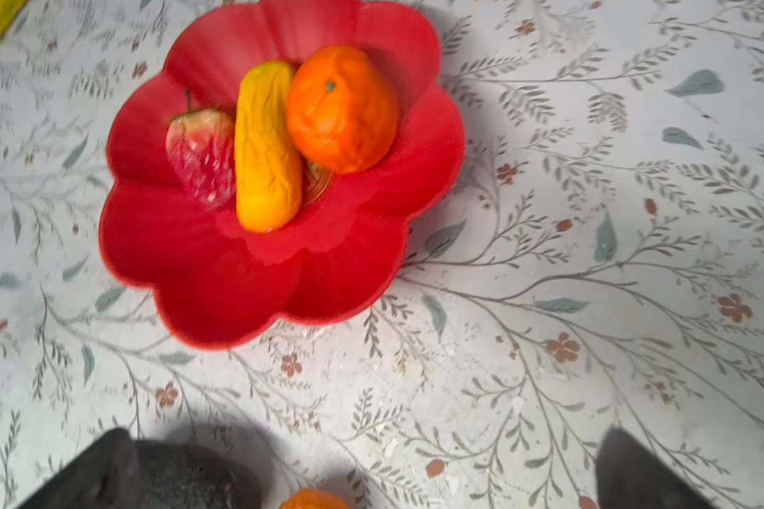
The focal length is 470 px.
In this gripper-camera shot, is the red flower-shaped fruit bowl @ [232, 279] positioned more than 20 cm from the fingertips, measured point to point? yes
Alignment check: must the red-yellow strawberry-like fruit @ [199, 140] move left or right in the picture to be in line with the fixed gripper? right
Locate the small round orange plastic fruit @ [343, 114] first; is the red-yellow strawberry-like fruit @ [199, 140] on its left or right side in the image? left
Quick one: in the image, is the red flower-shaped fruit bowl @ [232, 279] down or up from the red-yellow strawberry-like fruit @ [199, 140]? down
The small round orange plastic fruit @ [343, 114] doesn't move. Which direction in the frame, up or down, does the red flower-shaped fruit bowl @ [232, 279] have to travel to reach it? up
